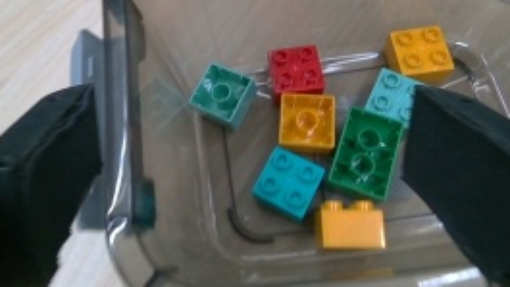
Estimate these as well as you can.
Looking at a see-through print of this image from the printed side, is the teal block at x=222, y=95 to the left or right of the orange block at x=418, y=54?
Answer:
left
If the teal block at x=222, y=95 had been mistakenly moved to exactly where the orange block at x=418, y=54 is, which way would it need to go back in the image, right or left?
Answer:
left
